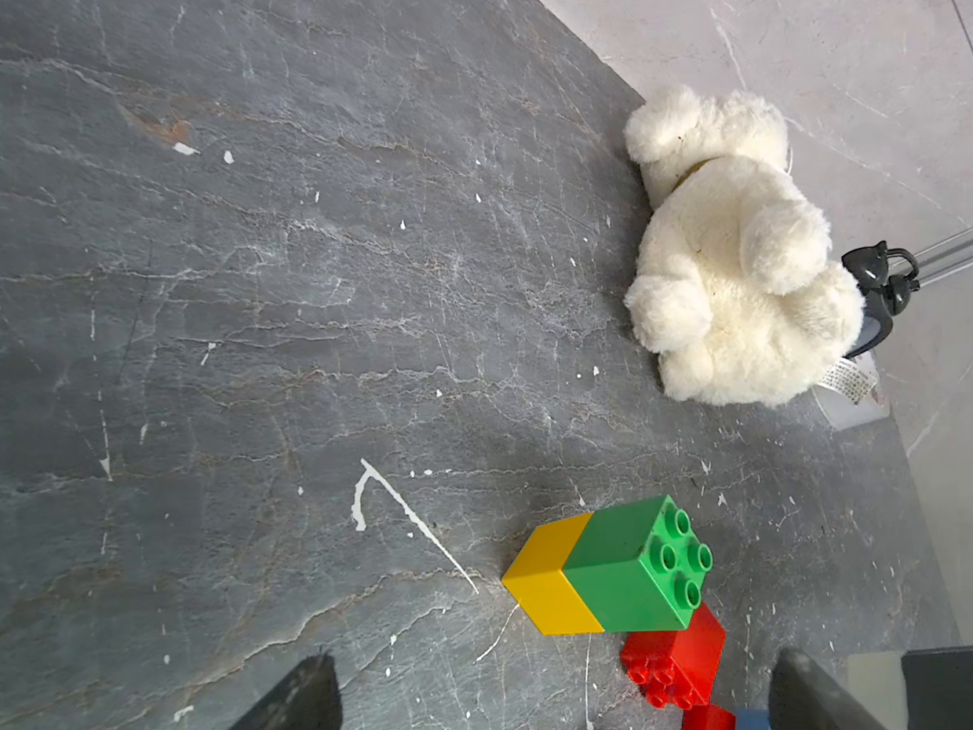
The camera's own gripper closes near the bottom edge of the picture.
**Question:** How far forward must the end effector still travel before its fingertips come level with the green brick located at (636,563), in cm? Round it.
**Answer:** In the pointing direction, the distance still to close between the jaws and the green brick located at (636,563) is 7 centimeters.

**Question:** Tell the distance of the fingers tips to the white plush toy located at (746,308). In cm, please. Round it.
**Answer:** From the fingertips, the distance to the white plush toy located at (746,308) comes to 29 centimeters.

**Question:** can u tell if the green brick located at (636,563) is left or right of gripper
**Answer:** The lateral correction needed for the green brick located at (636,563) is to the right.

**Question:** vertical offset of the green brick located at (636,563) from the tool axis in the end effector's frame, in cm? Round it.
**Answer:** The up/down move of the end effector in its own frame that lines it up with the green brick located at (636,563) is 4 centimeters down.

